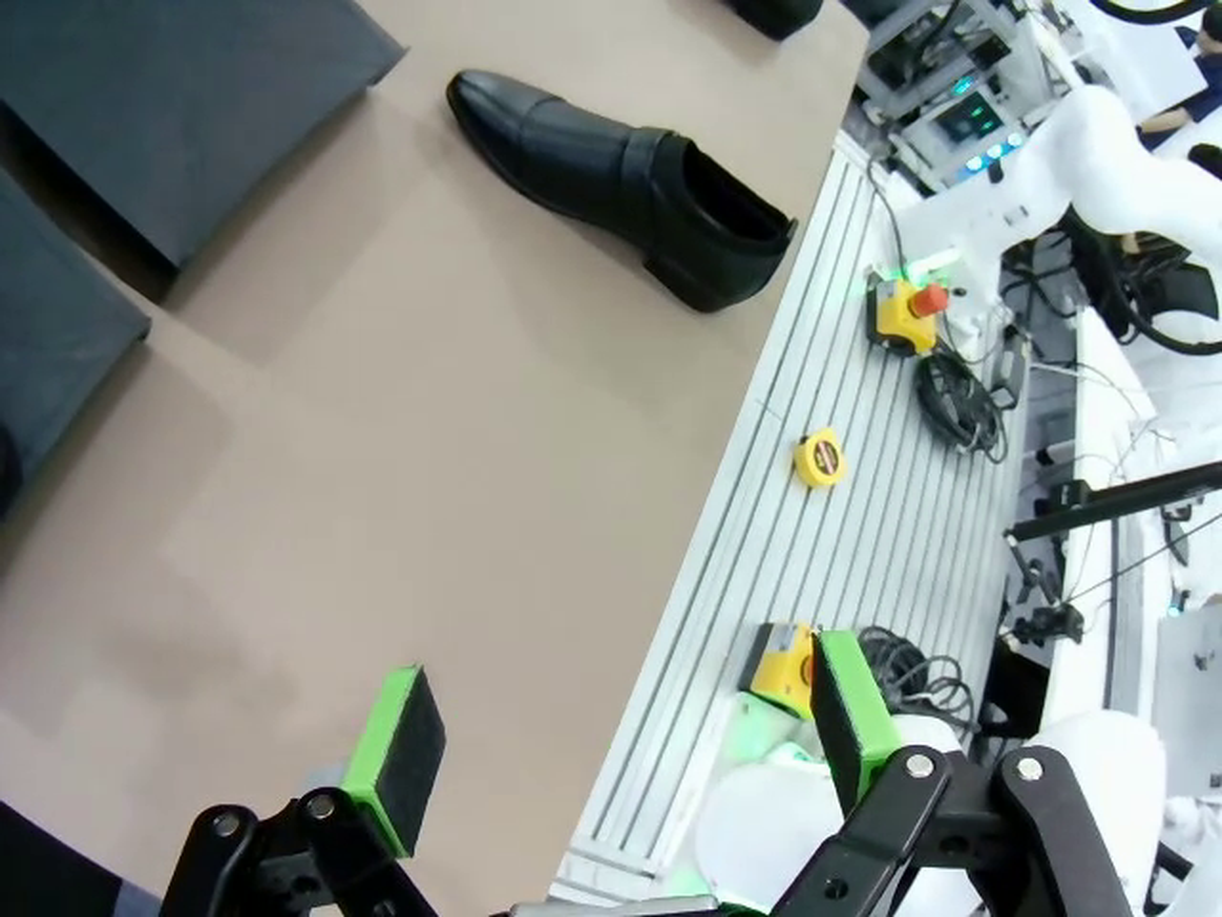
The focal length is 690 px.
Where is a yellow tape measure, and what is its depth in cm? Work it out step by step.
Pixel: (821, 461)
Edge pixels: (820, 428), (820, 488)
Apparent size = 488 - 428 = 60 px
Actual size ~ 6.5 cm
Depth = focal length * actual size / apparent size = 690 * 6.5 / 60 = 74.8 cm
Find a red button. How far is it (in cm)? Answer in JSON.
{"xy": [936, 298], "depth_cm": 78.3}
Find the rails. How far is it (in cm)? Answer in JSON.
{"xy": [764, 575], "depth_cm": 68.8}
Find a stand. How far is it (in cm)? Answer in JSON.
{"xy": [174, 86], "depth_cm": 28.4}
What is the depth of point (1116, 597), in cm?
89.7
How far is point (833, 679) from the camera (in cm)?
11.9
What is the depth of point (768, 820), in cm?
52.8
